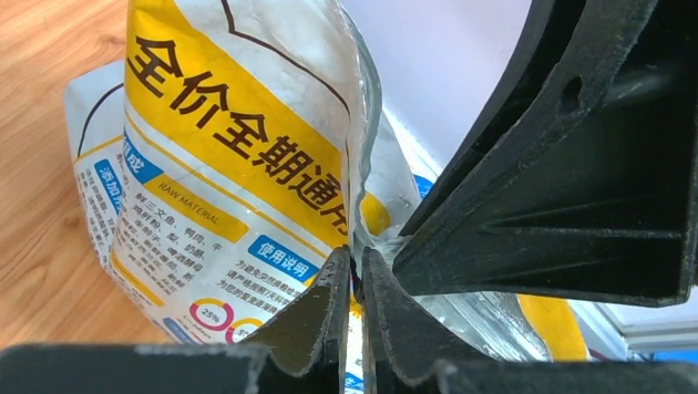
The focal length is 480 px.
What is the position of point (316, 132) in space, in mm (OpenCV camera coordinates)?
(-10, -19, 145)

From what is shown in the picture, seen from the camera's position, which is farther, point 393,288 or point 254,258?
point 254,258

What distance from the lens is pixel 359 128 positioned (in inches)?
5.42

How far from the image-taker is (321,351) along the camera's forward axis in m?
0.075

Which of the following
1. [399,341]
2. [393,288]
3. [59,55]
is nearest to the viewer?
[399,341]

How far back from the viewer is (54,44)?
331 mm

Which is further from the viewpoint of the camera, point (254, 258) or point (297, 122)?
point (254, 258)

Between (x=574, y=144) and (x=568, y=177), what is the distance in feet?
0.036

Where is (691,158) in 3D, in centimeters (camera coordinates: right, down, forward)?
(7.4, -0.8, 10.0)

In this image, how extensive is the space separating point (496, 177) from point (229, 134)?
0.264ft

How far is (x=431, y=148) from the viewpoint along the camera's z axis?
2.029ft

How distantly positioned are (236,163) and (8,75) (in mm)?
248

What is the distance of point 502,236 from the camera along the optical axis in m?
0.136

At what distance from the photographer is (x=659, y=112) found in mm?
103

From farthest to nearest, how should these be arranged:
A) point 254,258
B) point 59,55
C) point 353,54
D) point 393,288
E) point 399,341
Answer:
1. point 59,55
2. point 254,258
3. point 353,54
4. point 393,288
5. point 399,341

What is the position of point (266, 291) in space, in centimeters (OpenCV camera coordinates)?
(-3.1, 3.6, 18.2)

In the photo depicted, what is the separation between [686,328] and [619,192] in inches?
27.33

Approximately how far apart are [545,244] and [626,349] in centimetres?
70.8

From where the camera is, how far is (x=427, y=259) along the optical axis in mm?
145

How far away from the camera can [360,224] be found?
140 millimetres

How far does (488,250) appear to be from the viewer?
14.0 centimetres
